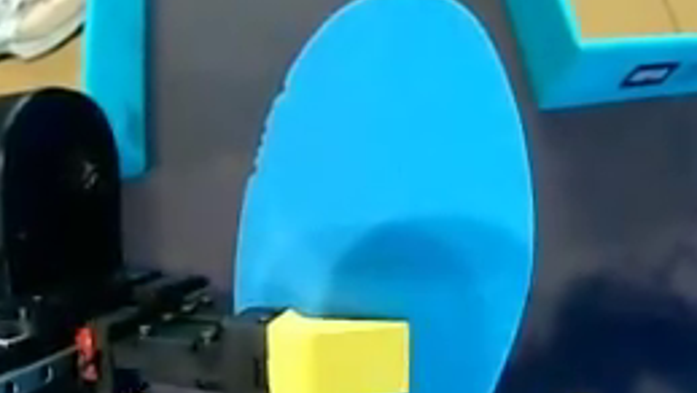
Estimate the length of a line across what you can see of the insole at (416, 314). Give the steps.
Actual size ≈ 8.5 cm
Edge pixels: (234, 280), (517, 333)
Size in the image = √((517 - 234)² + (333 - 280)²) = 288 px
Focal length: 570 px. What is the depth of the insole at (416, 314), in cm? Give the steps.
Distance = focal length · actual size / size in the image = 570 · 8.5 / 288 = 16.8 cm
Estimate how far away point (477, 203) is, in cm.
16.0
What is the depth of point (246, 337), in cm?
14.2
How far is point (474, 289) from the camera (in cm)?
15.9
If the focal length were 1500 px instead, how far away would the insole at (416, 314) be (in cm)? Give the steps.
Distance = focal length · actual size / size in the image = 1500 · 8.5 / 288 = 44.3 cm
